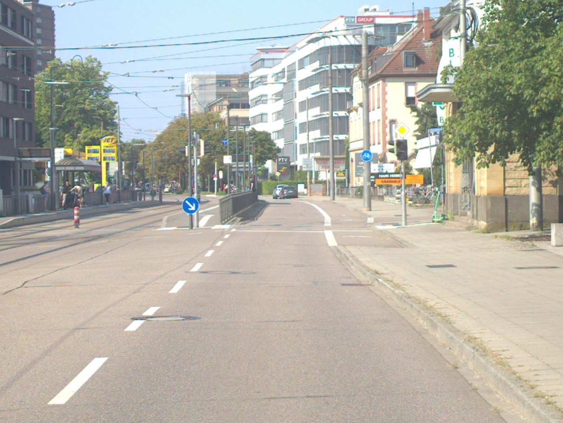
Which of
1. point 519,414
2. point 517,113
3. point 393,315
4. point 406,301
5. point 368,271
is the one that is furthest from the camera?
point 517,113

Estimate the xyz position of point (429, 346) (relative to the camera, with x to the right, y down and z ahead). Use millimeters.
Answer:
(1402, 1275, 15239)

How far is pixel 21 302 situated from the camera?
21388 mm

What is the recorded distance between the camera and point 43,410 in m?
10.7

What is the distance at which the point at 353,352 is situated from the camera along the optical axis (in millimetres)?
14639

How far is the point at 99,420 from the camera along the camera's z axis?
10332mm

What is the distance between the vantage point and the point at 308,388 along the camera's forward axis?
39.5 ft

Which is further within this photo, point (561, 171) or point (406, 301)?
point (561, 171)

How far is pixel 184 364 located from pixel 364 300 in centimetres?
811

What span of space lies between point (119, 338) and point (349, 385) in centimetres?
417

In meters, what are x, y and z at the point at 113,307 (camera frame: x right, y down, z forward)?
(-2.09, 1.18, 19.96)

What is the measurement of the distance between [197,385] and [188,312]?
717 cm

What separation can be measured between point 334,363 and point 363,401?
2.42m

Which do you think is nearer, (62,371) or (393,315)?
(62,371)

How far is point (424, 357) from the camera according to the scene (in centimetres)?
1420

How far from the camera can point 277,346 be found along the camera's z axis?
49.2ft

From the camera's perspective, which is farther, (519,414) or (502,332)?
(502,332)

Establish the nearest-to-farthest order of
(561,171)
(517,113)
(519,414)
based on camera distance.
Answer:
(519,414) < (517,113) < (561,171)

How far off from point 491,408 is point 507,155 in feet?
97.8

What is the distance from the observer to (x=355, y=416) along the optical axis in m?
10.5

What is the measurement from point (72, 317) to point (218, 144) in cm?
3944

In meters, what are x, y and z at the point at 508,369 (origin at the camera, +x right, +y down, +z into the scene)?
(1.74, 1.20, 12.29)

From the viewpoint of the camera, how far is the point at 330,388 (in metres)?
12.1
